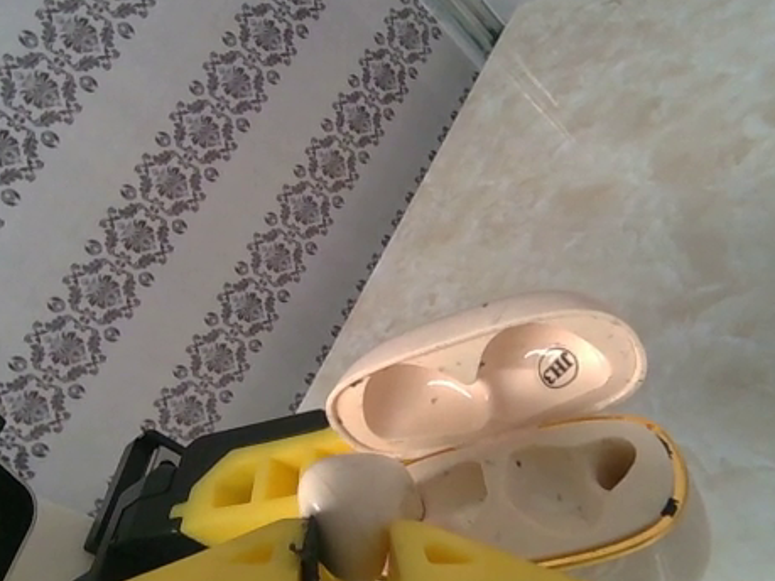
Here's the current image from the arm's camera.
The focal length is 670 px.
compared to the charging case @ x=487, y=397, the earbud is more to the left in this shot.
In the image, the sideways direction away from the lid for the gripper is left.
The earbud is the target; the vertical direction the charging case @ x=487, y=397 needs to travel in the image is down.
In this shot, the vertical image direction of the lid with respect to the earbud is up.
